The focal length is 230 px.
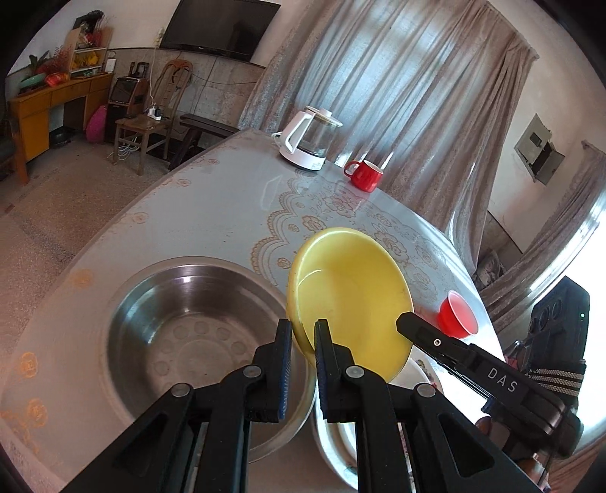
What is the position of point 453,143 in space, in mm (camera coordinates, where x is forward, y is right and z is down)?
(1387, 1227, -977)

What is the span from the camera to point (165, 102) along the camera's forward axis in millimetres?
1432

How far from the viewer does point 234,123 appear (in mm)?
1676

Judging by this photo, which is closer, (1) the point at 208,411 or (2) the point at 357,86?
(1) the point at 208,411

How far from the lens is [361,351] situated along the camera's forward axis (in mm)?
170

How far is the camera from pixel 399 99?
1.334 m

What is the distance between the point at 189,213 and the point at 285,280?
0.174 m

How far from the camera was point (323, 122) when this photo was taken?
0.534 m

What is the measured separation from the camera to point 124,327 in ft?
0.456

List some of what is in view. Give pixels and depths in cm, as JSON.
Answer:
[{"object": "desk", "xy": [212, 212], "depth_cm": 33.5}, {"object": "steel basin", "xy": [189, 326], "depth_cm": 20.6}]

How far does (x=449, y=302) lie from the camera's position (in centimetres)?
38.3

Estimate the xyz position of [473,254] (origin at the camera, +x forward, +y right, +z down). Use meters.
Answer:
(1.767, 1.627, -0.099)

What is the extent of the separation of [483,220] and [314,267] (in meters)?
2.204

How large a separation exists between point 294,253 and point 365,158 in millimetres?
1709

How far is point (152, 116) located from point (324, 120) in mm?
1822

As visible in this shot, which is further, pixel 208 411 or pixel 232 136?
pixel 232 136

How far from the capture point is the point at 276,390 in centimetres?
7.1

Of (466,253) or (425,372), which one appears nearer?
(425,372)
